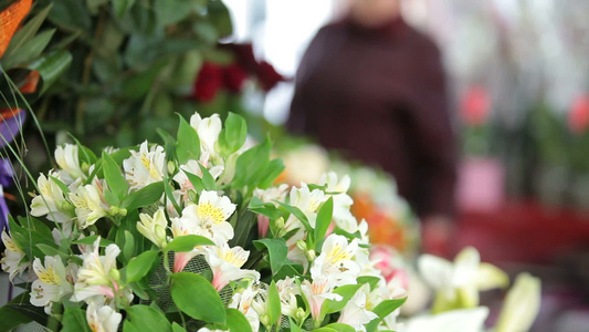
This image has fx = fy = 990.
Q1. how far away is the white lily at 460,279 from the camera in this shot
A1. 1.46 meters

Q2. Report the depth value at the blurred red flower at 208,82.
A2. 1.65 meters

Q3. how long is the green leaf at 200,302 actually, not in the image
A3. 0.08 meters

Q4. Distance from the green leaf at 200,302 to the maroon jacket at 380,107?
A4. 1.61 meters

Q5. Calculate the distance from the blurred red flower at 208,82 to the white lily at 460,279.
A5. 0.53 meters

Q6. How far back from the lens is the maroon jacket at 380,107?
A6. 2.67 meters

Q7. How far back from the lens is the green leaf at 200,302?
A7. 1.12 meters

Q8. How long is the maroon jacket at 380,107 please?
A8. 0.62 meters

